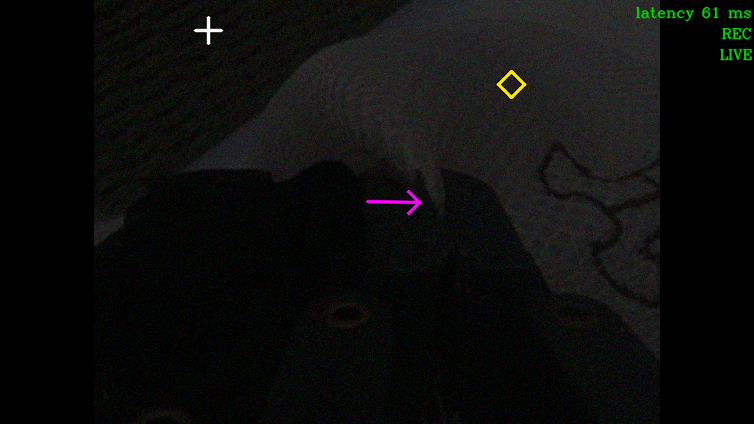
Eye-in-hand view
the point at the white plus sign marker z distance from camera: 0.321 meters.
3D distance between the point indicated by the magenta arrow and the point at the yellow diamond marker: 0.086 meters.
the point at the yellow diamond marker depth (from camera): 0.173 meters.
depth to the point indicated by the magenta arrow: 0.102 meters.
